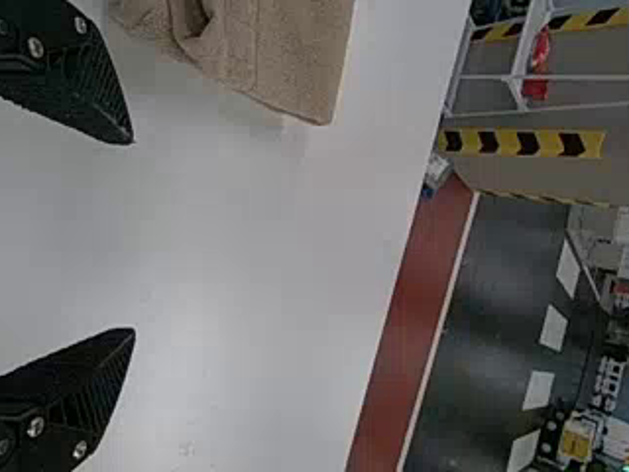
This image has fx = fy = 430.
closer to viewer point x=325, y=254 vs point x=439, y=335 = point x=325, y=254
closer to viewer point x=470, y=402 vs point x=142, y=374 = point x=142, y=374
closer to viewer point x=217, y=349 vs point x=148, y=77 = point x=148, y=77
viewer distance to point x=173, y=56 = 301 millimeters
